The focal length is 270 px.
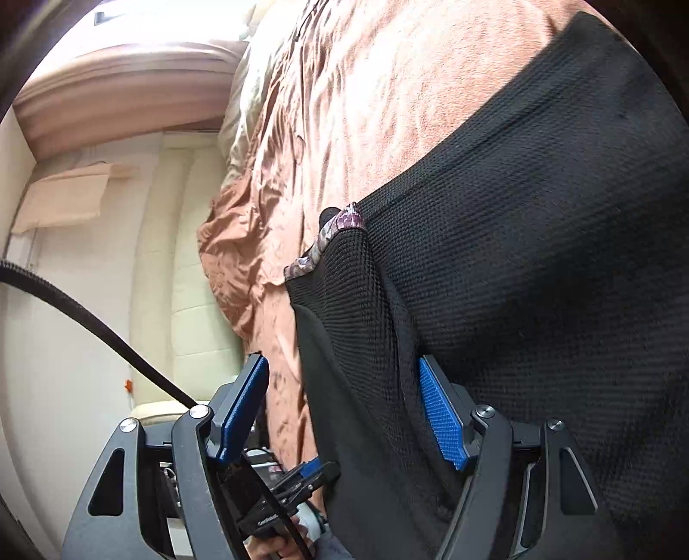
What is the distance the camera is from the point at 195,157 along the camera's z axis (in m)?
1.435

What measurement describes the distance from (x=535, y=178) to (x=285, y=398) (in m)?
0.555

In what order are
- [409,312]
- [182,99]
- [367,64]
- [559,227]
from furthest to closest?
[182,99] → [367,64] → [409,312] → [559,227]

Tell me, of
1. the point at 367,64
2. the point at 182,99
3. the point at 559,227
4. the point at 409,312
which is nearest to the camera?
the point at 559,227

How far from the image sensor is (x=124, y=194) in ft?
4.098

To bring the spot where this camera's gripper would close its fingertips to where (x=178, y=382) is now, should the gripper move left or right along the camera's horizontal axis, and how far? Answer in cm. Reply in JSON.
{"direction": "left", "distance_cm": 75.9}

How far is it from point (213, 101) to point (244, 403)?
1.645 meters

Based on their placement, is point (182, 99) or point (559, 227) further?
point (182, 99)

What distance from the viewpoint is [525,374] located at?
9.0 centimetres

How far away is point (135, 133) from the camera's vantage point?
1113mm

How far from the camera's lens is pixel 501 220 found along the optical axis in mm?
92

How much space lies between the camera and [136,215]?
1.243m

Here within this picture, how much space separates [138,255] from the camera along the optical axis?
1.193 metres

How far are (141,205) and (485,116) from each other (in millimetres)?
1816

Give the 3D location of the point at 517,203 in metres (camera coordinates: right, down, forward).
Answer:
(0.067, -0.034, 0.085)

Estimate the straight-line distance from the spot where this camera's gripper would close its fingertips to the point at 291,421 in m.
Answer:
0.427

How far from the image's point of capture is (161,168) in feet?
4.453

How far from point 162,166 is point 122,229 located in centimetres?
49.7

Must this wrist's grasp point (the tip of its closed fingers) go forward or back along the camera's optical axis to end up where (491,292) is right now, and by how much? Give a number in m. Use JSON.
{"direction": "back", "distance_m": 0.032}

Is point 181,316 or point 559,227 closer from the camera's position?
point 559,227

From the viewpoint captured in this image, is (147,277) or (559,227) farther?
(147,277)

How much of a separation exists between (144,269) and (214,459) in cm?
152.5

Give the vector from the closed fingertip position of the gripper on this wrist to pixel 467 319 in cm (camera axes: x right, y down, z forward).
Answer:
(5.2, -2.5, -2.1)

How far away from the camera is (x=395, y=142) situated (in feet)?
0.631

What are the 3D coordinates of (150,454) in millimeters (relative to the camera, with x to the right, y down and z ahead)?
(-62, 53, 60)

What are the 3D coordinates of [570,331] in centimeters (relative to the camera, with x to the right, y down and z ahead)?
(8.5, 1.5, 7.5)

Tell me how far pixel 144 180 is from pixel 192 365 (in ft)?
4.056
